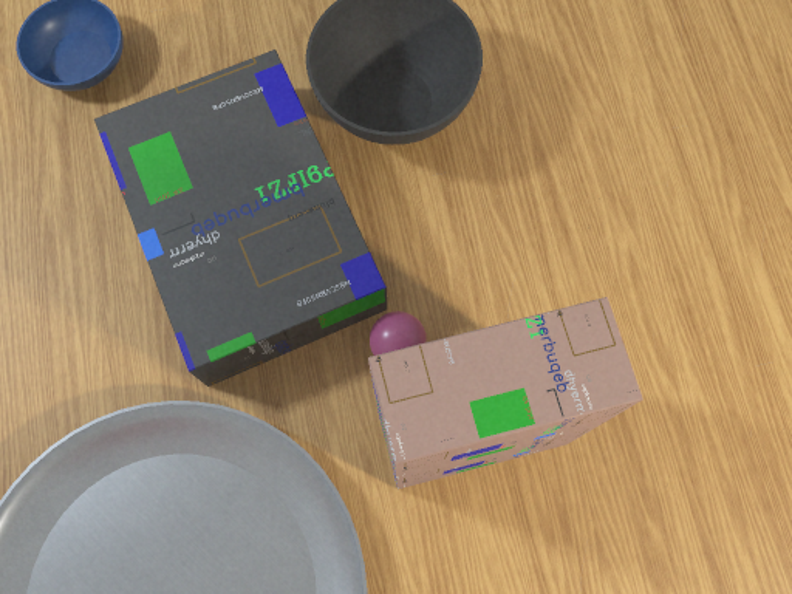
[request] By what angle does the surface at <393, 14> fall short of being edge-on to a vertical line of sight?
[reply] 25 deg.
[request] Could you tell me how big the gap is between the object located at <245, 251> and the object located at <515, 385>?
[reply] 3in.
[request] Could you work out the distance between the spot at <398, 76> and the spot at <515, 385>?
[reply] 13in.
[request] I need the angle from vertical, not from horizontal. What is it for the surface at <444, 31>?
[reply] 24 deg.
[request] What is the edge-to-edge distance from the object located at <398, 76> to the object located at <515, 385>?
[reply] 7in.
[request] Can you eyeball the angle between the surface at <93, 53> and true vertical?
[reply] 90 deg.
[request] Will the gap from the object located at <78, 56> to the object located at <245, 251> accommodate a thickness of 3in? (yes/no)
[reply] No.
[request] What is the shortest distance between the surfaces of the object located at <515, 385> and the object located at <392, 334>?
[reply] 1in.
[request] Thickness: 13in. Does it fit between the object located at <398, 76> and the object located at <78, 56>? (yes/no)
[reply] No.
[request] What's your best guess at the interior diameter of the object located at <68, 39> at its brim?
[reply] 3in.
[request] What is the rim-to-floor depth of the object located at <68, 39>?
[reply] 1in.
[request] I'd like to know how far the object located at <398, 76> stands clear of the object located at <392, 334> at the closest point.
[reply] 5in.
